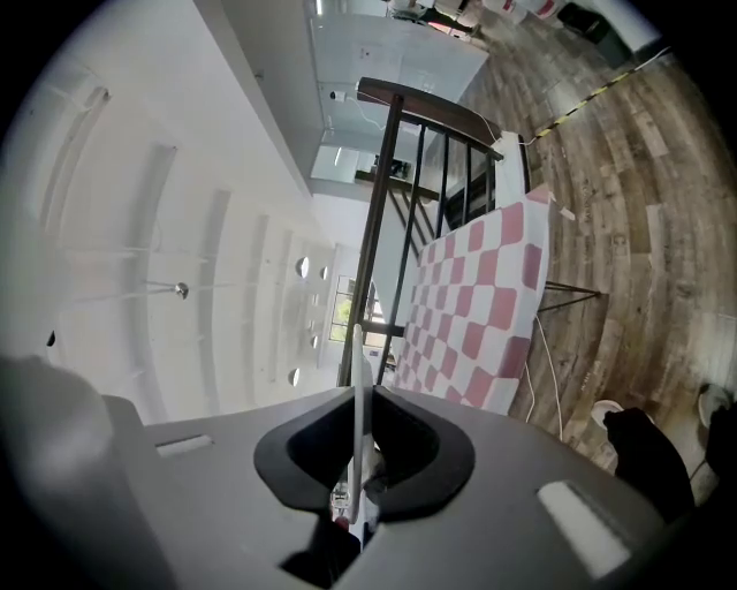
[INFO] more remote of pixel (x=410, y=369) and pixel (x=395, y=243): Pixel (x=395, y=243)
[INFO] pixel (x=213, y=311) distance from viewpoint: 2643 mm
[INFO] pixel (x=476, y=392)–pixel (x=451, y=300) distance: 265 mm
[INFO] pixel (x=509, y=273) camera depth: 289 mm
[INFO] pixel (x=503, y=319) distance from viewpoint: 289 mm
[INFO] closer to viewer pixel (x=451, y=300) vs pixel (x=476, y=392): Pixel (x=476, y=392)
